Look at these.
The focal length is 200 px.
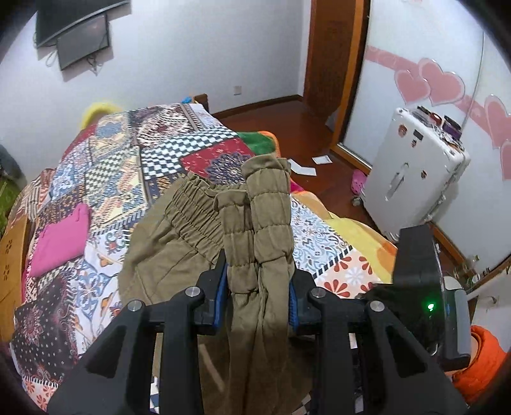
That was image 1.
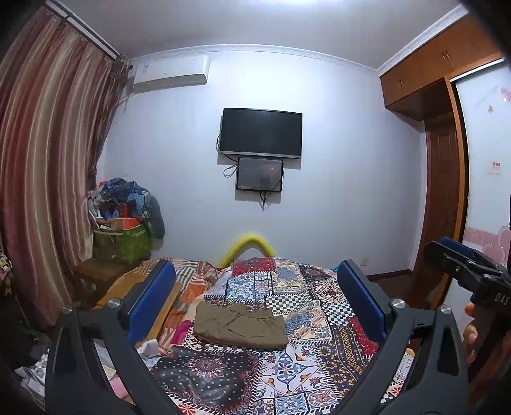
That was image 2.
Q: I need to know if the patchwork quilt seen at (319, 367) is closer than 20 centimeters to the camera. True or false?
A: False.
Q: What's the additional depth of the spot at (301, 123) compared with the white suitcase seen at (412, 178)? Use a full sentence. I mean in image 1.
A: From the camera, the spot at (301, 123) is more distant than the white suitcase seen at (412, 178) by 112.5 centimeters.
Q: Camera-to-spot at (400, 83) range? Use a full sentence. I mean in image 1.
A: In camera coordinates, the spot at (400, 83) has a depth of 70.8 centimeters.
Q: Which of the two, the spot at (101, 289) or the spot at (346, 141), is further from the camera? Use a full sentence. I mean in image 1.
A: Given the spot at (101, 289) and the spot at (346, 141), the farther one from the lens is the spot at (346, 141).
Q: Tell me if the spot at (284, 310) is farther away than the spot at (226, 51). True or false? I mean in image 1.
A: False.
